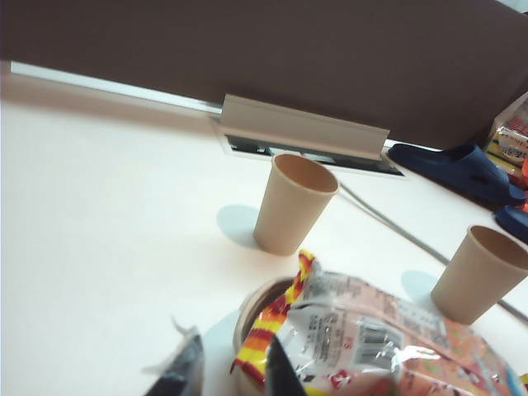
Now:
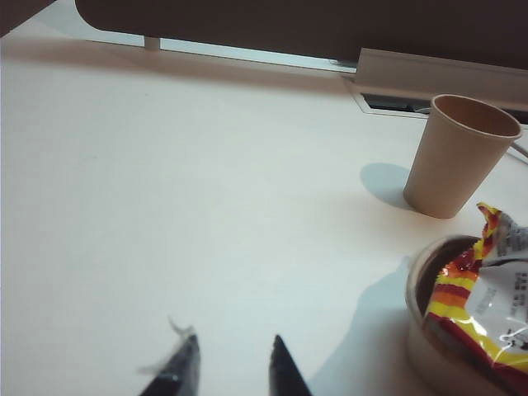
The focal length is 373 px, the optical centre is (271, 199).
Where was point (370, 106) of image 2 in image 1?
[232, 148]
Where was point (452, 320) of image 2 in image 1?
[252, 363]
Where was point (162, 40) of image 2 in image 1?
[13, 64]
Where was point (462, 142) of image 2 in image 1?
[293, 196]
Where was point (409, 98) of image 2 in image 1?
[267, 142]
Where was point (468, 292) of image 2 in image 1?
[273, 334]
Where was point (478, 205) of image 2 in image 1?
[299, 252]
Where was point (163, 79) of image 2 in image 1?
[12, 107]
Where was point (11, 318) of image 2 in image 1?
out of view
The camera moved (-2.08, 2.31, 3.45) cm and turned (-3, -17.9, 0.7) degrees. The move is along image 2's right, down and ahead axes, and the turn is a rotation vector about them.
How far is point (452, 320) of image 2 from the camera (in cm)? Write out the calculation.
Match in image 1: (252, 363)
Lens distortion: small
Corrected for the turn = (252, 363) rotated by (3, 17.9, -0.7) degrees = (372, 345)
Disparity in x = 372 − 452 = -80 px
Pixels from centre = 372 − 271 = 101 px
Depth = (focal length × move right − pixels from centre × move ahead) / disparity = (373 × (-2.08) − 101 × 3.45) / (-80) = (-775.84 − 348.45) / (-80) = -1124.29 / (-80) = 14.1 cm
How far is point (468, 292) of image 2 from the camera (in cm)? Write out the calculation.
Match in image 1: (273, 334)
Lens distortion: small
Corrected for the turn = (273, 334) rotated by (3, 17.9, -0.7) degrees = (394, 318)
Disparity in x = 394 − 468 = -74 px
Pixels from centre = 394 − 271 = 123 px
Depth = (focal length × move right − pixels from centre × move ahead) / disparity = (373 × (-2.08) − 123 × 3.45) / (-74) = (-775.84 − 424.35) / (-74) = -1200.19 / (-74) = 16.2 cm
